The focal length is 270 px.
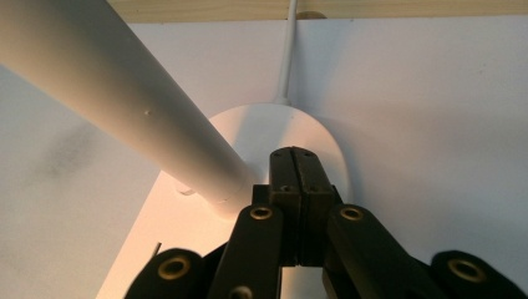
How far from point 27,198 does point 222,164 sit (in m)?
0.223

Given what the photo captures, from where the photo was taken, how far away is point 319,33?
19.7cm

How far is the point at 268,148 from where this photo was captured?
13.0 centimetres

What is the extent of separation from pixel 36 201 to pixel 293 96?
0.219 meters

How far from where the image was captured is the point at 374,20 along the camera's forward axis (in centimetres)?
18.4

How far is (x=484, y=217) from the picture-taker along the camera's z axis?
113 mm

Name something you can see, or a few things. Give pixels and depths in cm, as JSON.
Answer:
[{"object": "stem", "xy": [117, 98], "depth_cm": 5.9}]

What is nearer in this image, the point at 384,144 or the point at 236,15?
the point at 384,144

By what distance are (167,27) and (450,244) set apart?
0.946 ft

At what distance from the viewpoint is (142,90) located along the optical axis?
0.201ft

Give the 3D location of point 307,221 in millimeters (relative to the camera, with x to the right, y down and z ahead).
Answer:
(12, 19, 73)

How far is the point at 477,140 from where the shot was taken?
0.419 feet

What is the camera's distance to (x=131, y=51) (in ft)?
0.190

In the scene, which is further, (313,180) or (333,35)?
(333,35)

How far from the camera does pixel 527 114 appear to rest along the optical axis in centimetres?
12.6

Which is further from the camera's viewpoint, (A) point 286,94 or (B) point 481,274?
(A) point 286,94

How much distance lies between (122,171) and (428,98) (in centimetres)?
20.4

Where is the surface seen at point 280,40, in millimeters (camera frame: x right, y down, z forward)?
(13, -84, 208)
